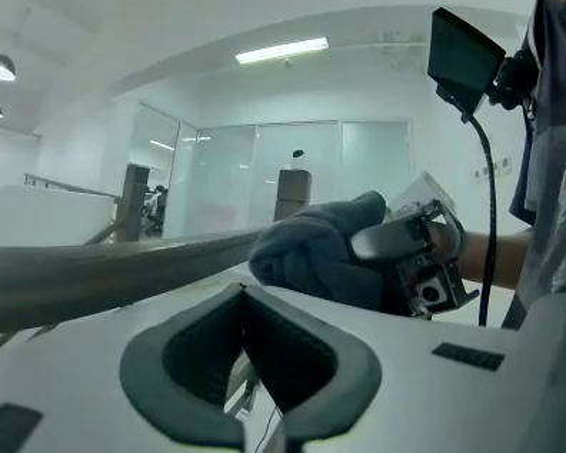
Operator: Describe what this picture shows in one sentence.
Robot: A wide-angle view of a bright white room with frosted glass panels, where a hand-held gripper on the right is by a folded dark blue-grey cloth near a metal rail, with another dark gripper's jaws in the foreground.
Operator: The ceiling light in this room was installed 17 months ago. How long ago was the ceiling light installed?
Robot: 17 months ago
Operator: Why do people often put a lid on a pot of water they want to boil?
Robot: A lid keeps heat and steam in, so the water boils faster.
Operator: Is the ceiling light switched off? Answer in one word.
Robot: No
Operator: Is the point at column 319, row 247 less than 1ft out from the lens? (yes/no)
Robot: Yes
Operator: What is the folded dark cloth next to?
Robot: The folded cloth is next to a hand-held gripper device, near the end of a thick grey rail.
